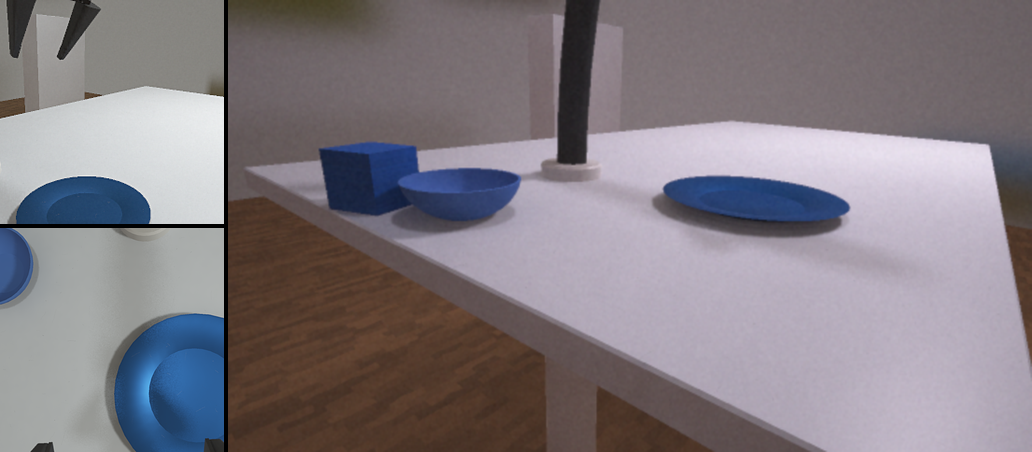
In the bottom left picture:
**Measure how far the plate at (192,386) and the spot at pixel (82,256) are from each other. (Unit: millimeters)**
245 millimeters

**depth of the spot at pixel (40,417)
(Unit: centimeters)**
37.6 centimeters

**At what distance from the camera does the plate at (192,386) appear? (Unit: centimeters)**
35.3 centimeters

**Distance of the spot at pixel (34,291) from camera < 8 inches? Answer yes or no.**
no

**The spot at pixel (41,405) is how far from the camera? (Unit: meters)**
0.377 meters

